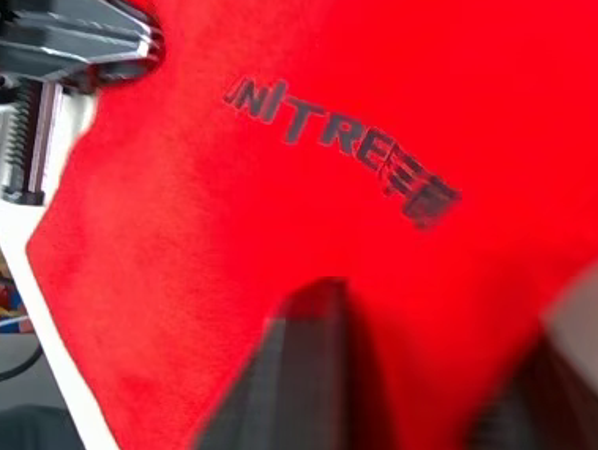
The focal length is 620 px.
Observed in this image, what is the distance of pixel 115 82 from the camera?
0.196 m

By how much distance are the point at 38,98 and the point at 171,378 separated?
0.454ft

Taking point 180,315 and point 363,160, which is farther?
point 180,315

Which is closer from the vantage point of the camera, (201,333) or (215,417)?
(215,417)

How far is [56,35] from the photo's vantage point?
19.3 cm

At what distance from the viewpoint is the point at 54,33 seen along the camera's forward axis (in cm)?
19.3

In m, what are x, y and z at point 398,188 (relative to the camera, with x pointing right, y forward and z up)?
(0.015, 0.092, 0.005)

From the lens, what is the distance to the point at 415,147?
0.090 meters

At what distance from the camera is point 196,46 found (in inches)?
6.25

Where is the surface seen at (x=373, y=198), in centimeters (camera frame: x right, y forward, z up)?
(1.2, 9.7, 0.4)

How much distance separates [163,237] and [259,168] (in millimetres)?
41

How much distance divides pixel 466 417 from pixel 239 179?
0.254 feet

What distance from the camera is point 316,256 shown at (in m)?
0.106

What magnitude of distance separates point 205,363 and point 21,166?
154mm

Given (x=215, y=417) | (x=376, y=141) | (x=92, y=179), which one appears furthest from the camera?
(x=92, y=179)

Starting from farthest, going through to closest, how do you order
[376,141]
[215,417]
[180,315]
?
[180,315]
[376,141]
[215,417]

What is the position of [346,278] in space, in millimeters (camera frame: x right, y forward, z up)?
(7, 91, -8)

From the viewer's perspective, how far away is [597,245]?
7.1 cm

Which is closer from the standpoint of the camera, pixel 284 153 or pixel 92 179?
pixel 284 153

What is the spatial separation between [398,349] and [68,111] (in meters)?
0.200

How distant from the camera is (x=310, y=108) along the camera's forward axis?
0.379ft

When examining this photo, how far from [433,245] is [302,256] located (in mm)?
33

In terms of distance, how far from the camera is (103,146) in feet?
0.664
